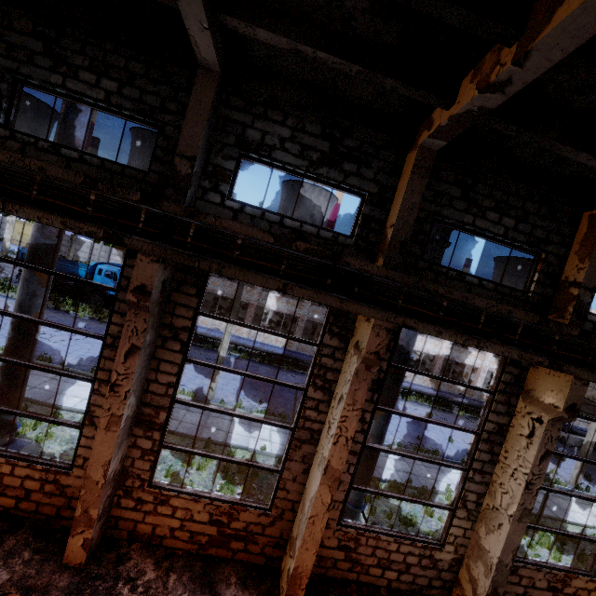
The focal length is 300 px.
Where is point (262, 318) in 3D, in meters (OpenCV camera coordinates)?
(-4.39, 2.56, 36.47)

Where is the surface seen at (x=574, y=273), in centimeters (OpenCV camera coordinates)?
(635, -57, 686)

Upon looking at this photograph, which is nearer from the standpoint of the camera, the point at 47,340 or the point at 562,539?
the point at 562,539

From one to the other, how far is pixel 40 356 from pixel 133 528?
38.1ft

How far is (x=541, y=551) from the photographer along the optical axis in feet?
36.8

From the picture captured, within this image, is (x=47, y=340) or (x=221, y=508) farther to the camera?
(x=47, y=340)

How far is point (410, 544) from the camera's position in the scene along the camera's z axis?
7.38 metres

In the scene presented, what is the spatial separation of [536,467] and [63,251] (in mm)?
60144

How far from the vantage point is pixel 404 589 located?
748 cm

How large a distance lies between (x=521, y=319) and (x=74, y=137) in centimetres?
1069

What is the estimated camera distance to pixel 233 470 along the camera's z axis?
35.1ft

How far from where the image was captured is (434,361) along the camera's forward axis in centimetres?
2802

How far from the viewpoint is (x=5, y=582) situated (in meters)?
5.32

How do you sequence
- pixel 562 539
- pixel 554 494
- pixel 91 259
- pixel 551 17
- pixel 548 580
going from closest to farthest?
pixel 551 17
pixel 548 580
pixel 562 539
pixel 554 494
pixel 91 259

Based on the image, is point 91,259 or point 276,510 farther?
point 91,259

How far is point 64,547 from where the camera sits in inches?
243

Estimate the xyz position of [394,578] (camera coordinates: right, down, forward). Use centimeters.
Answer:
(240, 700, 743)

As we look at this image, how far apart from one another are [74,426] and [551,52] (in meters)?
10.0

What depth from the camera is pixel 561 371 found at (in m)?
6.23

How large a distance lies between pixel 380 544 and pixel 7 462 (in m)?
8.66

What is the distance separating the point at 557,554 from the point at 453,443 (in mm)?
7977

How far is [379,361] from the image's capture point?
584cm

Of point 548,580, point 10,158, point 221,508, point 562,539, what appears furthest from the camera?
point 562,539
